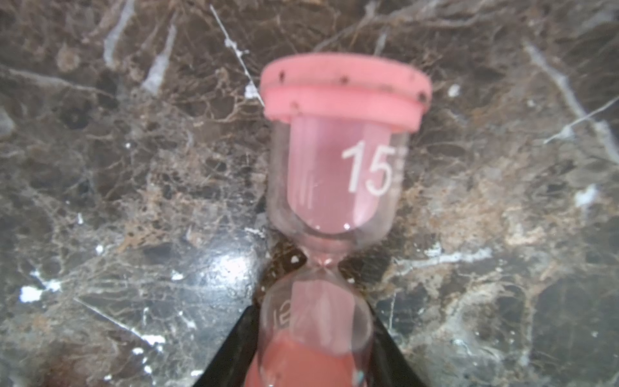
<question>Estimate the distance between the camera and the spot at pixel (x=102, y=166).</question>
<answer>It's about 8.5 cm away.</answer>
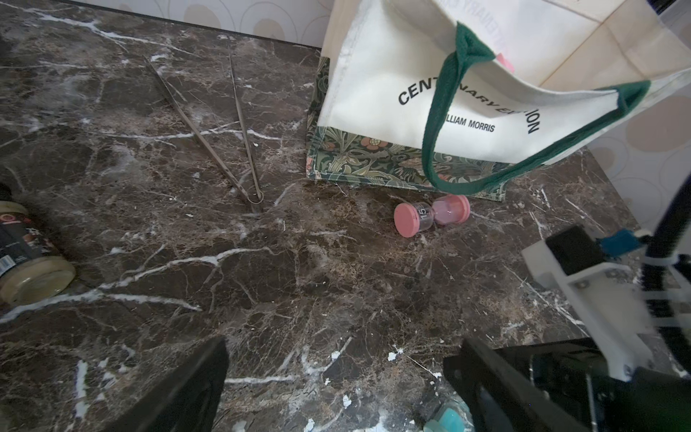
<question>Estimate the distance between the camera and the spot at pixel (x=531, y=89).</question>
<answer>It's about 18.7 cm away.</answer>
